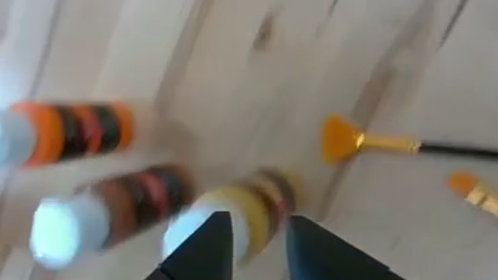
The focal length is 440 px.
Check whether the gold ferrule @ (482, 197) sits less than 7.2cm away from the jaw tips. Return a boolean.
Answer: False
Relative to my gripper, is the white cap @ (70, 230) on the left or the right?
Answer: Left.
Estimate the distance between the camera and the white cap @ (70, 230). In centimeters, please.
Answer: About 17.9cm.
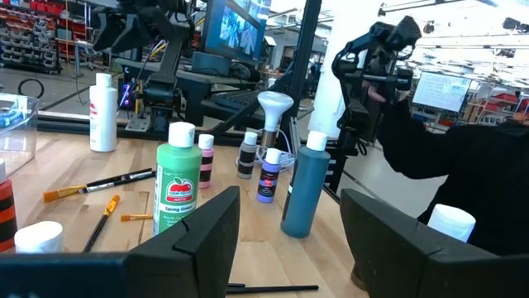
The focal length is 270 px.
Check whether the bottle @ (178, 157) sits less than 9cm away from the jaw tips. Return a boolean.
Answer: False
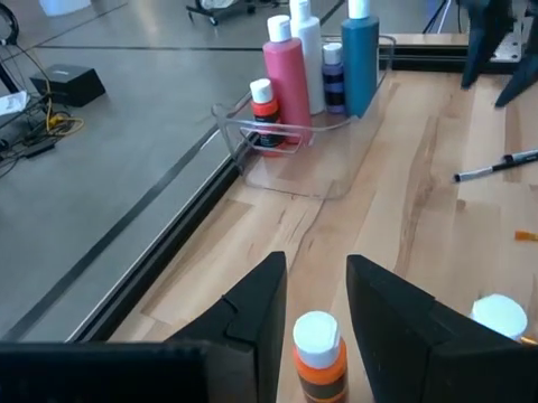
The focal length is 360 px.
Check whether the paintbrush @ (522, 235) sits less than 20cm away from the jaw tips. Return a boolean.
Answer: False
